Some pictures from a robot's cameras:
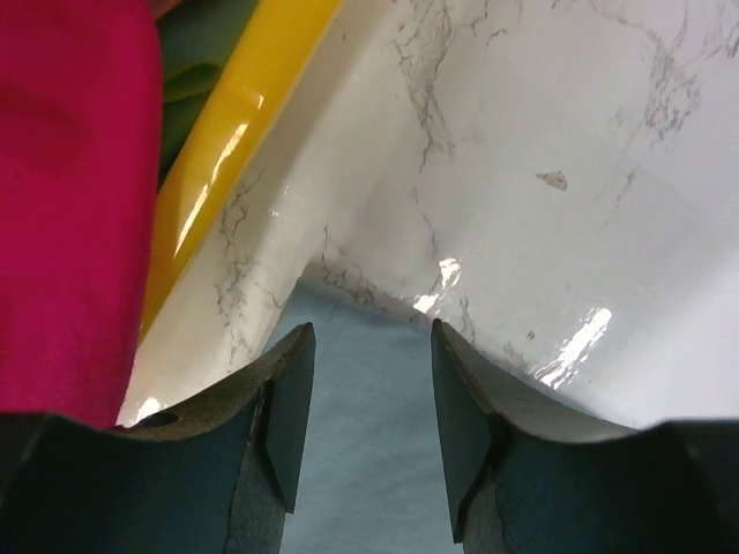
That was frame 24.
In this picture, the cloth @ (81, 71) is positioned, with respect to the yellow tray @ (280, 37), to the left.
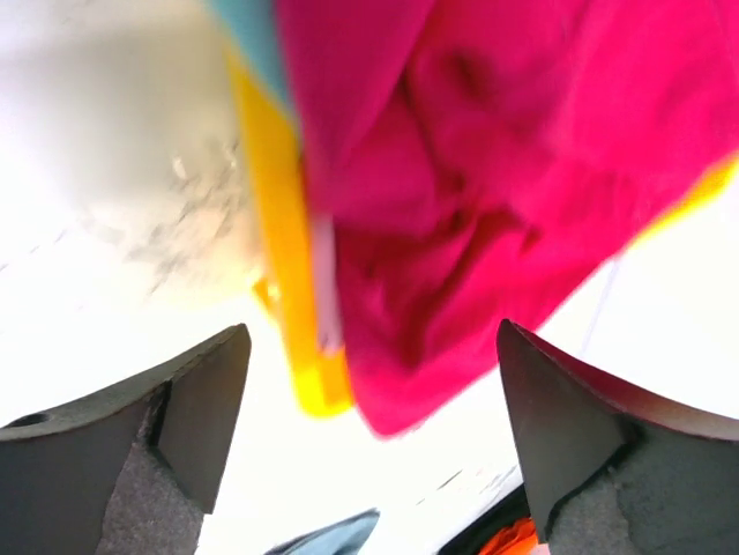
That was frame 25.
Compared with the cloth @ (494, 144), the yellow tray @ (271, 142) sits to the left in the photo.
